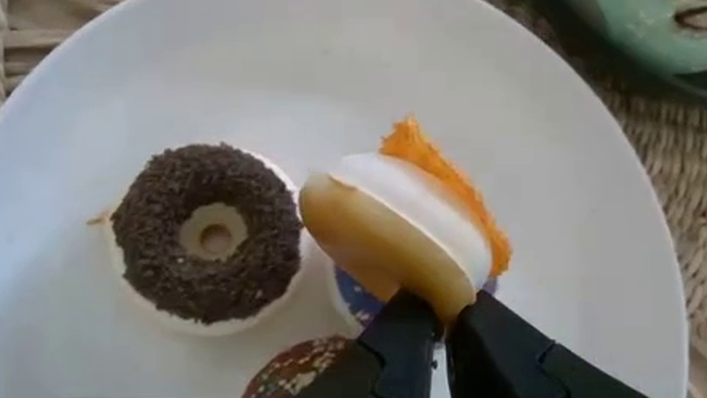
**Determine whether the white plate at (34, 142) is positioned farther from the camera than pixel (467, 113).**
No

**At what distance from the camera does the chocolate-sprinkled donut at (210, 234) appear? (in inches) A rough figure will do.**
5 in or so.

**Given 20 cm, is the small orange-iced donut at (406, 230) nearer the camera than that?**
Yes

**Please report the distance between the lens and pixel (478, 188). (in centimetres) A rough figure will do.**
I'd estimate 17 cm.

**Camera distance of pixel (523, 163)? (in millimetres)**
178 mm from the camera.

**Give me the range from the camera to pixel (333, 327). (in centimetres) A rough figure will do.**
About 14 cm.

